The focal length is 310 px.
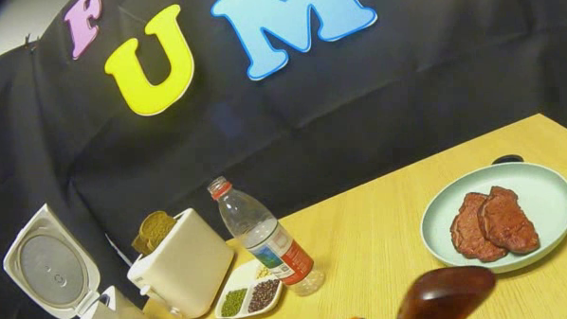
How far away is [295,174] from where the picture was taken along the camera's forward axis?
0.824m

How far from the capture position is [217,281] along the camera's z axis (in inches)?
23.64

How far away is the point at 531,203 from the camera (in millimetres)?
277

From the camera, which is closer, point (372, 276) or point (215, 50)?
point (372, 276)

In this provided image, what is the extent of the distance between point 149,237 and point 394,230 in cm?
48.7

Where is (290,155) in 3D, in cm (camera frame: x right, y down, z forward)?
(1.8, -1.1, 80.7)

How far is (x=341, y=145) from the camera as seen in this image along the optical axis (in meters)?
0.746

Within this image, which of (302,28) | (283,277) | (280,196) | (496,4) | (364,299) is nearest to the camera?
(364,299)

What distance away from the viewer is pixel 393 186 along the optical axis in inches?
22.18

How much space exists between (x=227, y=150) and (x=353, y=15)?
51.4 centimetres

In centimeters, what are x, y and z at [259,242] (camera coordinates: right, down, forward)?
(-3.7, 12.2, 39.5)

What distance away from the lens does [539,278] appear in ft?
0.639

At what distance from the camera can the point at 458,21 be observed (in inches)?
20.87

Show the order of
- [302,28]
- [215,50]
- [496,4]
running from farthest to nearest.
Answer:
[215,50], [302,28], [496,4]

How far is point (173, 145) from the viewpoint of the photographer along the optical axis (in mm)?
913

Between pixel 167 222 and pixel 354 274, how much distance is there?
43.0 centimetres

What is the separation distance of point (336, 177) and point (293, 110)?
22.5cm

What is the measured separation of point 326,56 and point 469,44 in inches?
12.81

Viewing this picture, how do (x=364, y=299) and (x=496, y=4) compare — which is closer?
(x=364, y=299)

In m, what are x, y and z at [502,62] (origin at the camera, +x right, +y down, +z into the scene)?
(0.456, -0.266, 0.521)

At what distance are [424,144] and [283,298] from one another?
0.503 m

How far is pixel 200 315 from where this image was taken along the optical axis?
0.545 m
